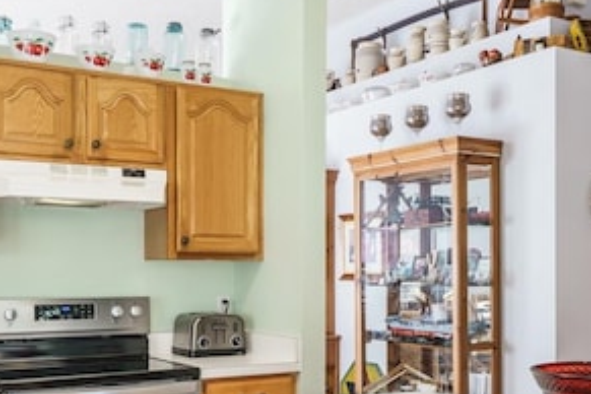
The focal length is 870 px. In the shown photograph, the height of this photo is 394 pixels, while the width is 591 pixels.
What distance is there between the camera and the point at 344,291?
5848 millimetres

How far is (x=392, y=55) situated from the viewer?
5.80 meters

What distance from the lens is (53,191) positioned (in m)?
3.31

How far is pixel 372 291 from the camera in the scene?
5.01m

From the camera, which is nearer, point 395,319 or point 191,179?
point 191,179

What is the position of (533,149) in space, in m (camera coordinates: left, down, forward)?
(-1.26, -0.25, 4.62)

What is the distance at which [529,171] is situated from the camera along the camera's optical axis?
15.2ft

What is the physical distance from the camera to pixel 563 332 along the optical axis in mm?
4441

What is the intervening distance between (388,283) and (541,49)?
4.93ft

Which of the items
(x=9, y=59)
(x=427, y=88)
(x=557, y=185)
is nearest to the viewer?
(x=9, y=59)

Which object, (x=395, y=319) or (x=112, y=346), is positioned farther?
(x=395, y=319)

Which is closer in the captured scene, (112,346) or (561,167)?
(112,346)

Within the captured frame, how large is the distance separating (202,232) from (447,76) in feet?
7.37

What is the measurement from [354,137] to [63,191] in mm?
2953

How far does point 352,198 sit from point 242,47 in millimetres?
1495

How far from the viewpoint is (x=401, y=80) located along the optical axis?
567 centimetres

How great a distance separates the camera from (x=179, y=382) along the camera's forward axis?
128 inches

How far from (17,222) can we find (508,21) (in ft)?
9.61

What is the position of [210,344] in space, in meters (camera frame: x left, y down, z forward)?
(0.37, 0.64, 3.74)

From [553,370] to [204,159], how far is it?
2.39 meters

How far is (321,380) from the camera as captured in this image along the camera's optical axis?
3.64 metres

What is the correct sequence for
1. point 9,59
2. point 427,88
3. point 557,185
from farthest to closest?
point 427,88 → point 557,185 → point 9,59

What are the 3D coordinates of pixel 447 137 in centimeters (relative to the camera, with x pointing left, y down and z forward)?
(-86, -33, 494)
